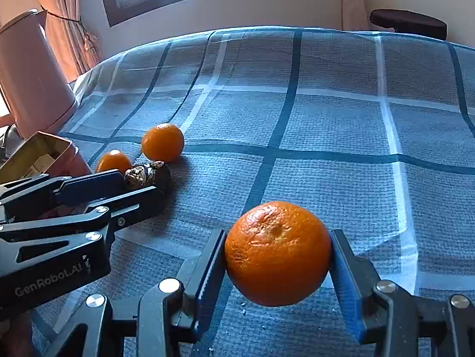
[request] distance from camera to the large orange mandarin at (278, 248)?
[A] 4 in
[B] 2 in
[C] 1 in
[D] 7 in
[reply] [A]
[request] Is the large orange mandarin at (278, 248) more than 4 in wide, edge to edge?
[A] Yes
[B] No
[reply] [B]
